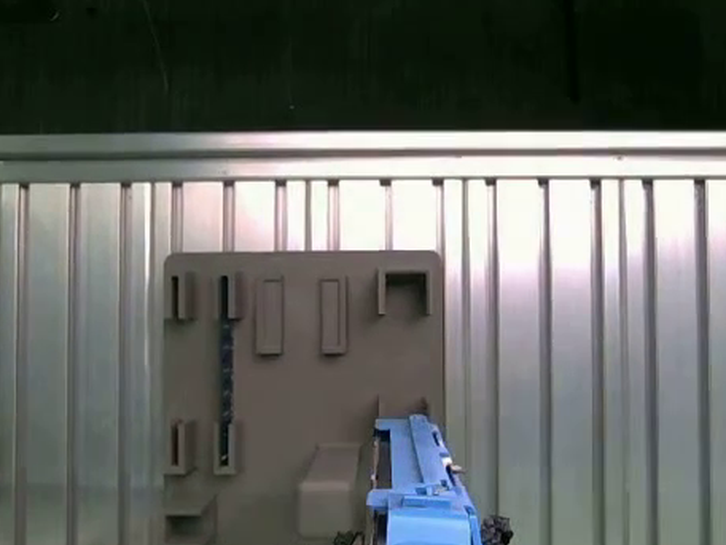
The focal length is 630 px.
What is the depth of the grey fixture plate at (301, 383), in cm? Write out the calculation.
Real span ≈ 20.6 cm
Edges: (163, 402), (443, 400)
Apparent span = √((443 − 163)² + (402 − 400)²) = 280 px
Depth = focal length × real span ÷ apparent span = 630 × 20.6 ÷ 280 = 46.4 cm
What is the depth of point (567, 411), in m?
0.471
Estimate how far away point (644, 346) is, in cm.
47.2
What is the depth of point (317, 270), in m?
0.462
